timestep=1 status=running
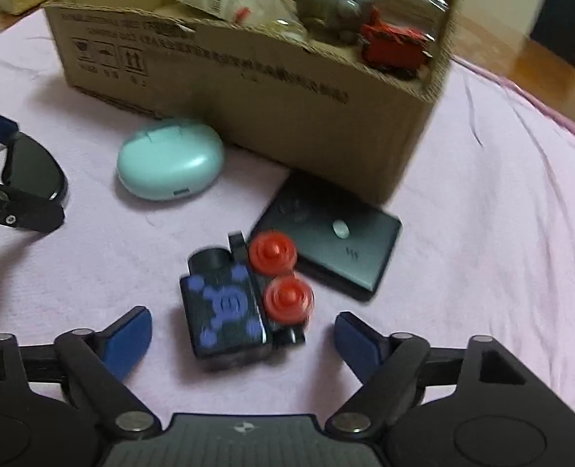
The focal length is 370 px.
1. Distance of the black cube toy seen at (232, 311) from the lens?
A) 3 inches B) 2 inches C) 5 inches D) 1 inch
C)
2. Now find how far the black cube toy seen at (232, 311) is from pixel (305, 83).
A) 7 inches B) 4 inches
B)
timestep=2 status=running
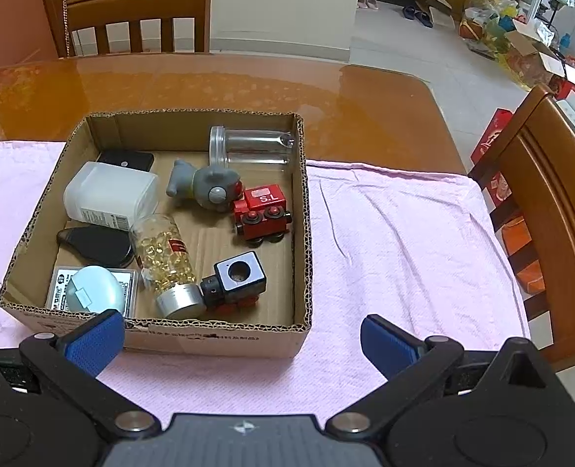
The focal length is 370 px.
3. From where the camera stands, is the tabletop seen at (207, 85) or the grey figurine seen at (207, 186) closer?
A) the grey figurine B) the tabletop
A)
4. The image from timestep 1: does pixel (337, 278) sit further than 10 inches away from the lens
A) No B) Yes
A)
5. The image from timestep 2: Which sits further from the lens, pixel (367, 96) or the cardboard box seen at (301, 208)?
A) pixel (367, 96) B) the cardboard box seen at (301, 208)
A)
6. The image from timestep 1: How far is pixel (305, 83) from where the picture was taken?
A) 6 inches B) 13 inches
A)
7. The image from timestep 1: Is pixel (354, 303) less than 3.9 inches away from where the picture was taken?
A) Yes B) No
B)
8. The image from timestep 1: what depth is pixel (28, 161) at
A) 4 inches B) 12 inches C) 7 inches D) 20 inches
C)
